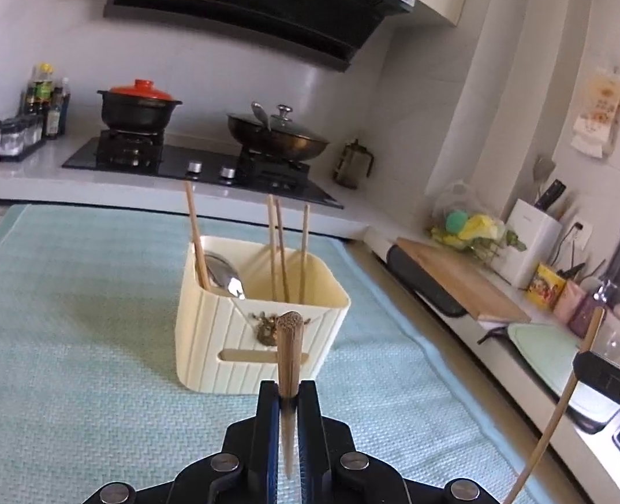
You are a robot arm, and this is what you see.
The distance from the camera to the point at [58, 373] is 27.8 centimetres.
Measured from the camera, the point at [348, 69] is 127.3 centimetres away.
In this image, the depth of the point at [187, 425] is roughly 29.2 centimetres.
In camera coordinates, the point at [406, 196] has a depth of 113.3 centimetres.
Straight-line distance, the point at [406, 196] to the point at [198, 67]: 82.8 centimetres.
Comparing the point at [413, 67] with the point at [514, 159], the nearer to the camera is the point at [514, 159].
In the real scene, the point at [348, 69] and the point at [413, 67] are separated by 26.1 centimetres, point to point.
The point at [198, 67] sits 107.8 centimetres from the camera.
